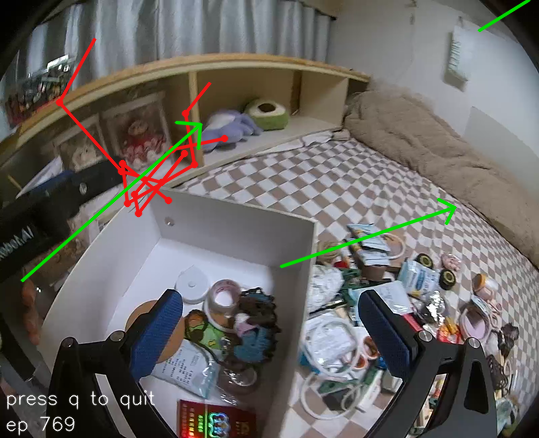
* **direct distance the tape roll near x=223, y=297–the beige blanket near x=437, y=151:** 36.0 inches.
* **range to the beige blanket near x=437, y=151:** 23.5 inches.
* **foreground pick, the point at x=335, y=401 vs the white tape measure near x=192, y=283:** The point at x=335, y=401.
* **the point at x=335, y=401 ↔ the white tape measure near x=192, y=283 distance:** 10.0 inches.
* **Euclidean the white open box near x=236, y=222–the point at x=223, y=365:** 7.2 inches.
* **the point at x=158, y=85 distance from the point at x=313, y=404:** 26.8 inches.
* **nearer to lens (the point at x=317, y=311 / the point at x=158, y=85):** The point at x=317, y=311.
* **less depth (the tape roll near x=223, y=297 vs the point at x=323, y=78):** The tape roll near x=223, y=297.
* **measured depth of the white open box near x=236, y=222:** 11.1 inches.
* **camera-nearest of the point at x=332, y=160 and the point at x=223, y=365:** The point at x=223, y=365.
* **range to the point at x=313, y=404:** 7.6 inches.
